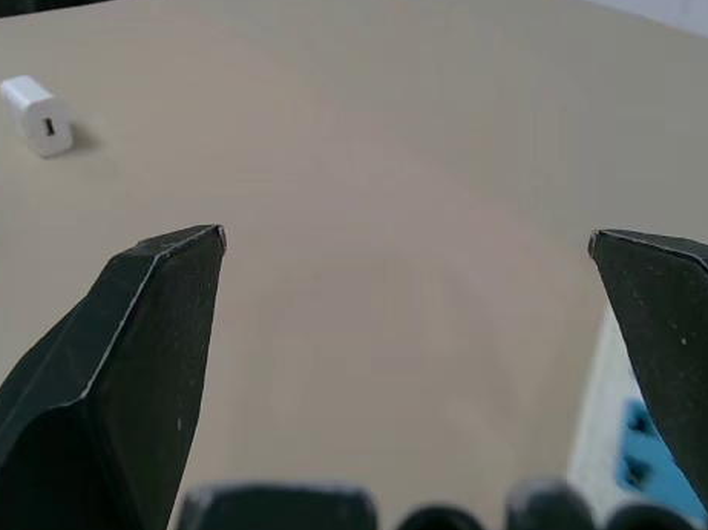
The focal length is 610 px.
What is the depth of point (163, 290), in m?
0.074
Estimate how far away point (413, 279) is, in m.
0.280
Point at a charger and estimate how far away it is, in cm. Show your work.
Location: (36, 112)
Opposite edges: (18, 125), (60, 102)
Span in pixels = √((60 - 18)² + (125 - 102)²) = 48 px
True span ≈ 2.9 cm
Distance from the camera = focal length · true span / span in pixels = 610 · 2.9 / 48 = 36.9 cm
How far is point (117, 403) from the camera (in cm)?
6.1
